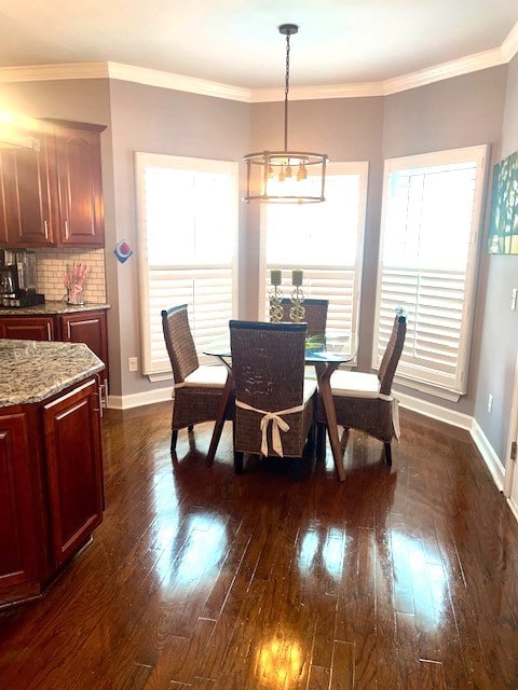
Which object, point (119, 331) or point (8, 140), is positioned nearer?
point (8, 140)

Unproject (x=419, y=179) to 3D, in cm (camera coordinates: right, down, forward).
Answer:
(131, -135, 423)

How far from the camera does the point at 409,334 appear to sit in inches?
174

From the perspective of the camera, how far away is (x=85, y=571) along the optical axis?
232cm

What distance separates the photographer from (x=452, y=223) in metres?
4.04

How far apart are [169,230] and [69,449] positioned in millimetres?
2743

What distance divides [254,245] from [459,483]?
2815 mm

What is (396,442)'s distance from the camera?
3.84m

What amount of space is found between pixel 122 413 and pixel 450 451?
264 cm

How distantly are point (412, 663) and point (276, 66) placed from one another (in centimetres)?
401

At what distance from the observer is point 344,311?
4.83 m

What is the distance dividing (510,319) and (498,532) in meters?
1.29

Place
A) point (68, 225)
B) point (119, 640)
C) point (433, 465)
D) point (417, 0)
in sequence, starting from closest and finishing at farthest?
point (119, 640) → point (417, 0) → point (433, 465) → point (68, 225)

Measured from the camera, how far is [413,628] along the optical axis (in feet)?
6.59

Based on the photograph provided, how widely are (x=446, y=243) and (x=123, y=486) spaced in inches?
118

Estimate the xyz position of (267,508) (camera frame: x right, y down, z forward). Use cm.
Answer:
(5, 91, 289)

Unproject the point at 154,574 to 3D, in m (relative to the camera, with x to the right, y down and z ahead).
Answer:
(-0.46, 1.02, 2.31)

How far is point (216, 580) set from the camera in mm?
2271

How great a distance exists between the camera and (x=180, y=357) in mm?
3557

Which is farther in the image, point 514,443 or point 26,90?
point 26,90

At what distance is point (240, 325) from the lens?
292cm

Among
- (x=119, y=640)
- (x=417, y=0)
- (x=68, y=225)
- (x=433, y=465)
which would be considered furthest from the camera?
(x=68, y=225)

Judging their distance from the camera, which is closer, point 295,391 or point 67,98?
point 295,391
